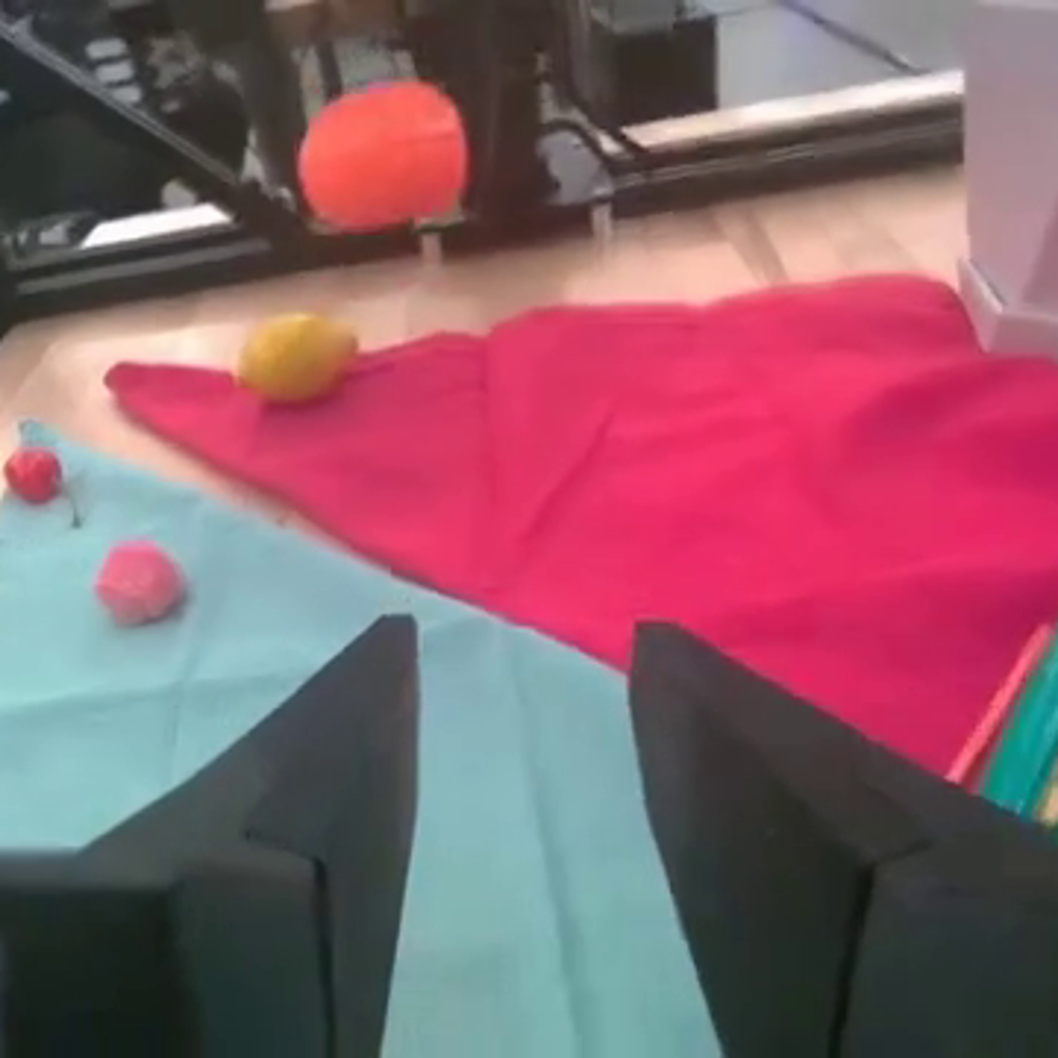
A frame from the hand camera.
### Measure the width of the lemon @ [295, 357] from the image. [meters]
~0.054 m

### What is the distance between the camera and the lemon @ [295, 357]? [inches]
~18.2 in

